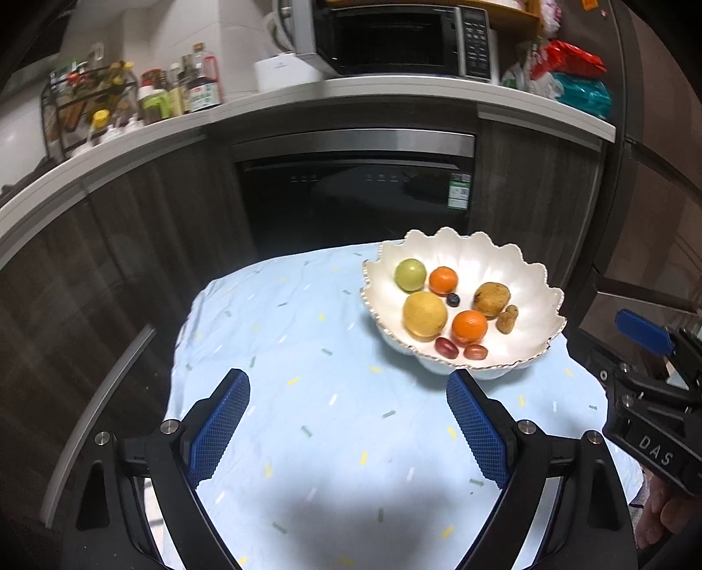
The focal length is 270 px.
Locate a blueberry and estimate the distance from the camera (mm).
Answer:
(453, 299), 372 mm

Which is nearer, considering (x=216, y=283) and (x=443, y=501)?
(x=443, y=501)

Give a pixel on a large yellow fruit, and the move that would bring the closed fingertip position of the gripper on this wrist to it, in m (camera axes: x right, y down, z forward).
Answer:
(424, 317), offset (0.091, -0.012, 0.178)

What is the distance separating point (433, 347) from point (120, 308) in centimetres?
56.9

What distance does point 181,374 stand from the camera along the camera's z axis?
12.05 inches

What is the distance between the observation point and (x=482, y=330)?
0.977ft

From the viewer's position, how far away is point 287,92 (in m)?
0.439

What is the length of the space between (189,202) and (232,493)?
24.01 inches

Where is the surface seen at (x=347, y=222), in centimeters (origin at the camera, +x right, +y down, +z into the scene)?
(-0.1, -18.8, 65.9)

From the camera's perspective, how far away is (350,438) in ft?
0.826

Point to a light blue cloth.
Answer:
(307,351)

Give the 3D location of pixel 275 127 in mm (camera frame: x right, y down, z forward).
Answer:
(-169, -401, 528)

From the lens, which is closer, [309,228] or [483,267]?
[483,267]

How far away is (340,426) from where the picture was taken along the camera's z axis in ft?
0.863

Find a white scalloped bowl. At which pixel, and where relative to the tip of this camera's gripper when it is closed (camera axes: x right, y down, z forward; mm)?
[527,281], offset (280, -61, 221)

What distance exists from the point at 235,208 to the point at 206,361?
518mm

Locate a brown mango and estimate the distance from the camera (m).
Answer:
(492, 299), 0.331 m

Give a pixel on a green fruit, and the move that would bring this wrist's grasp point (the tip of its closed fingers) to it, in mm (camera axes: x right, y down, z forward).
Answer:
(410, 274), offset (92, -69, 253)

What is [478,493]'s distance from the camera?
0.185 meters

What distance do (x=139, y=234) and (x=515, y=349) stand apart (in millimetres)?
686

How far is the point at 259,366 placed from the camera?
1.069ft

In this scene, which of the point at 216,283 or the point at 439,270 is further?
the point at 216,283

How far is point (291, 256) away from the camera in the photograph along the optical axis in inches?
20.45
